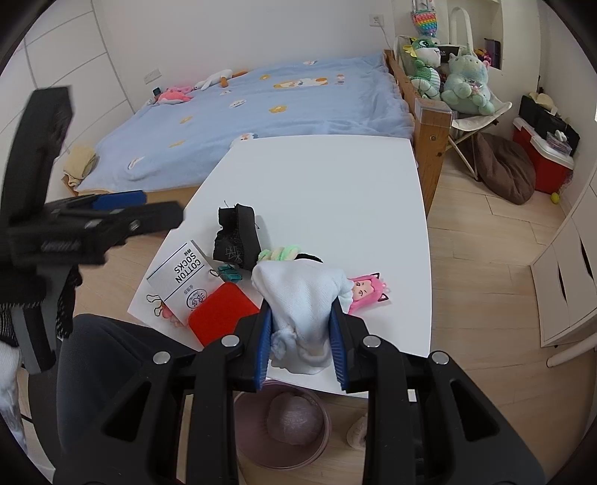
the white table located at (329, 193) compared to the pink trash bin located at (283, 428), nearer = white table
the pink doll located at (363, 293) compared to the crumpled white cloth located at (303, 299), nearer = crumpled white cloth
point (446, 199) compared to point (405, 111), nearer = point (405, 111)
point (381, 326) compared to point (193, 130), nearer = point (381, 326)
point (254, 378) compared to point (281, 347), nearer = point (254, 378)
point (263, 332) observed depth (millimetres) = 86
the pink trash bin located at (283, 428) ↔ the white table located at (329, 193) distance (millimetres) = 582
straight-line distance the pink doll located at (363, 293) to the crumpled white cloth located at (303, 299) (millimetres) = 99
